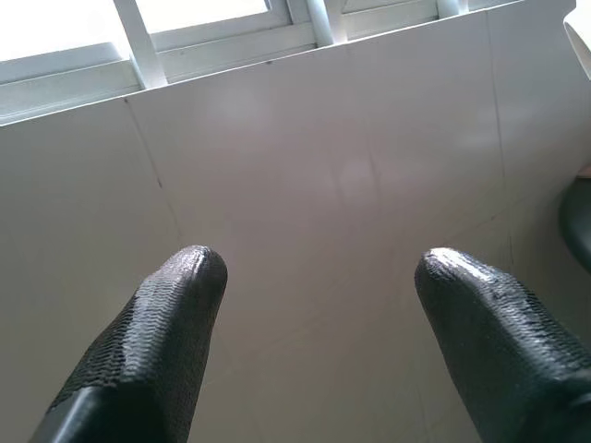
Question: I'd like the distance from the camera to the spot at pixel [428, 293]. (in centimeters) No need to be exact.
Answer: Approx. 10 centimeters.

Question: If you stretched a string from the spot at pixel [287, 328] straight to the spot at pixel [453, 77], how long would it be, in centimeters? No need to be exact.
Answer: Approx. 32 centimeters.

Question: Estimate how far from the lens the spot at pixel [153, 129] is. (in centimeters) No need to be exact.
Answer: Approx. 28 centimeters.

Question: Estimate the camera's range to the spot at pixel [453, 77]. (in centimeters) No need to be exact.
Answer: Approx. 41 centimeters.

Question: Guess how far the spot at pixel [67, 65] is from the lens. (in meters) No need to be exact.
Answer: Approx. 0.32 meters.

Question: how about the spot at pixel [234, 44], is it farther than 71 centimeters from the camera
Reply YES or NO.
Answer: NO.

